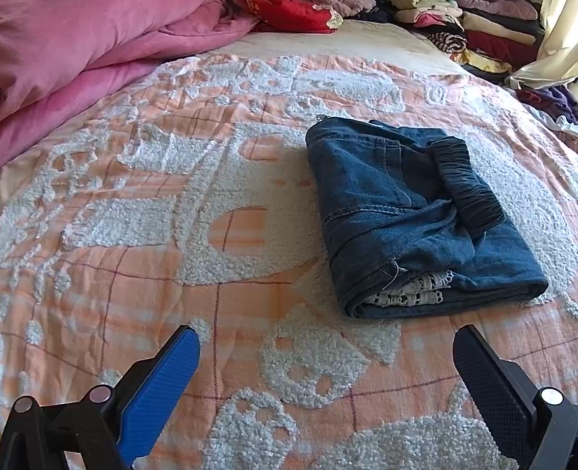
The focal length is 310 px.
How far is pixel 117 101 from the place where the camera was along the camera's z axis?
0.45 m

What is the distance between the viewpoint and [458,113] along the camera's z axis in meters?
0.46

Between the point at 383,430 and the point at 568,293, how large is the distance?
222mm

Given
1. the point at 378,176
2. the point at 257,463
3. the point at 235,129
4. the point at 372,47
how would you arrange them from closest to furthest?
the point at 257,463, the point at 378,176, the point at 235,129, the point at 372,47

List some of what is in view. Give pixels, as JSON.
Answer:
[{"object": "curtain", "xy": [570, 1]}, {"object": "bunched pink duvet", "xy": [60, 47]}]

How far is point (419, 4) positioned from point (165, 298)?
184.8 cm

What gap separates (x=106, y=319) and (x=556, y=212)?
0.47m

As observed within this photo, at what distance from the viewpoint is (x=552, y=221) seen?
0.27 m

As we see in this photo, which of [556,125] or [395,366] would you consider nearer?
[395,366]

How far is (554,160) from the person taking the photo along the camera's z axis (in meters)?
0.36

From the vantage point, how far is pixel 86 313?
184 millimetres

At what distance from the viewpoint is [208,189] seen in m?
0.28

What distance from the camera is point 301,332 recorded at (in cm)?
18.8

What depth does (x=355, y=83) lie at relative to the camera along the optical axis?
0.51 m

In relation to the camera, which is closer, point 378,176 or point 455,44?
point 378,176

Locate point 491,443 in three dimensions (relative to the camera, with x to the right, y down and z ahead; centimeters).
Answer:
(12.8, 13.8, 13.9)

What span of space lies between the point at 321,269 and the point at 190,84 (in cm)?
41.8

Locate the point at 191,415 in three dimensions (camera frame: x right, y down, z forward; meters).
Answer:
(-0.059, 0.103, 0.154)
